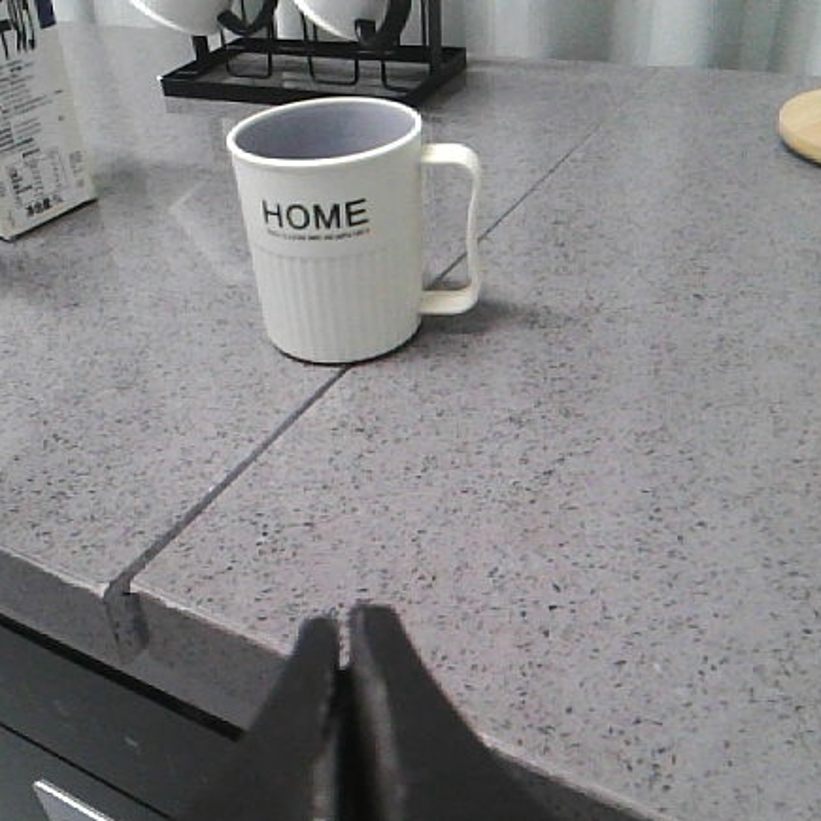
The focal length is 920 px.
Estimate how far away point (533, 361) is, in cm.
39.4
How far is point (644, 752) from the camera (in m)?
0.235
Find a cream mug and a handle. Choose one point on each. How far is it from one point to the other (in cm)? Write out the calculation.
Cream mug: at (327, 168), depth ≈ 34.4 cm
Handle: at (435, 301), depth ≈ 41.5 cm
Gap across the image ≈ 6.0 cm
Depth gap = 41.5 - 34.4 = 7.1 cm
Straight-line distance = sqrt(gap across the image^2 + depth gap^2) = sqrt(6.0^2 + 7.1^2) = 9.3 cm
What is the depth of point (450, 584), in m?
0.290
